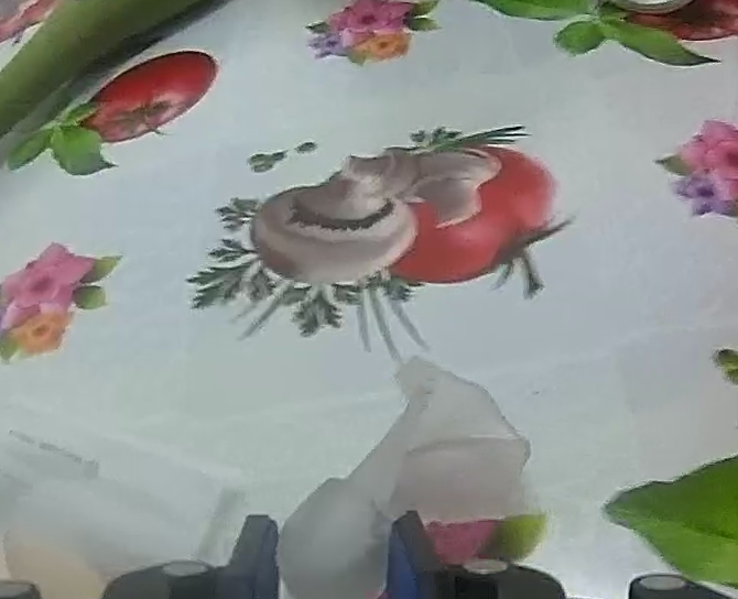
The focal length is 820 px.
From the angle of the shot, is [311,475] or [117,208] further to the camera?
[117,208]

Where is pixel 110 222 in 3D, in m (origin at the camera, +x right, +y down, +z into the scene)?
(-0.100, -0.030, 0.306)

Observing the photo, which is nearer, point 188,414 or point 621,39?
point 188,414

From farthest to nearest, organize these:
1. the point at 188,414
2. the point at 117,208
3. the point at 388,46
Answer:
the point at 388,46
the point at 117,208
the point at 188,414

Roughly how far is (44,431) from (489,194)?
165 millimetres

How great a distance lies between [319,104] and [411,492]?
211 mm

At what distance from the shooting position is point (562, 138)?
0.932 ft

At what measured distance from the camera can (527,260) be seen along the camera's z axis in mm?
247

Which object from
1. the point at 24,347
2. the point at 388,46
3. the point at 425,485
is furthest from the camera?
the point at 388,46

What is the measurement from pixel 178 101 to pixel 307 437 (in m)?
0.193

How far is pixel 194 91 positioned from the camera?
35.4 cm

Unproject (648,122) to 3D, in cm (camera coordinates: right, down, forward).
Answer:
(10.1, -6.4, 28.0)

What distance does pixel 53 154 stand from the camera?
13.80 inches

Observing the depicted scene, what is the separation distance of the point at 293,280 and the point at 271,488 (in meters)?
0.076

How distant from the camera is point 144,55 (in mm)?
394

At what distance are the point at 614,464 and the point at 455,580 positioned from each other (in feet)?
0.347

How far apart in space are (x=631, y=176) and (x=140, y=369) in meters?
0.173

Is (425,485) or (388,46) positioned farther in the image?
(388,46)

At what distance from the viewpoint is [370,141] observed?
0.304m

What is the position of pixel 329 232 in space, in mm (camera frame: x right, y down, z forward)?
(-13, -23, 275)

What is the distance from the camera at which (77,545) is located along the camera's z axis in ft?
0.691

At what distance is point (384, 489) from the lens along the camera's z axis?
0.153m

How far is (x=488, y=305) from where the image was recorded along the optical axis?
23.9cm
